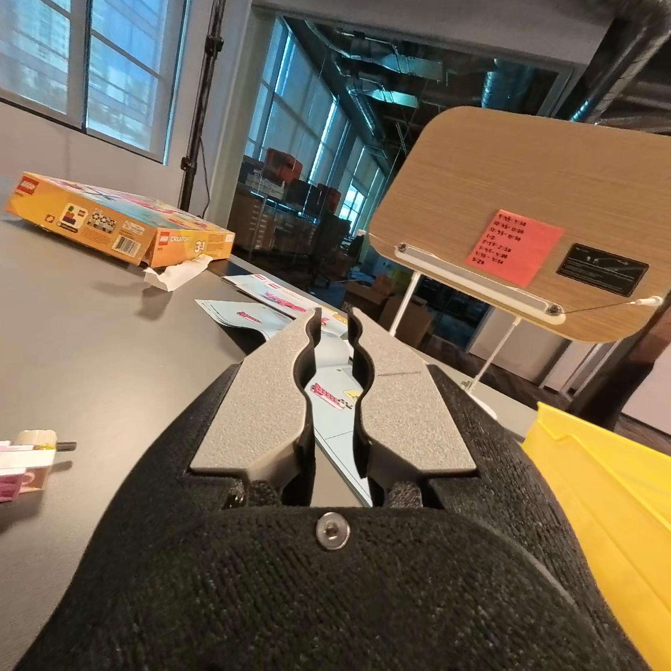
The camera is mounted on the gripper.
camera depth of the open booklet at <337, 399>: 0.294 m
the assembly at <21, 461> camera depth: 0.125 m
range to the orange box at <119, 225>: 0.387 m
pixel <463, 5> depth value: 2.109 m
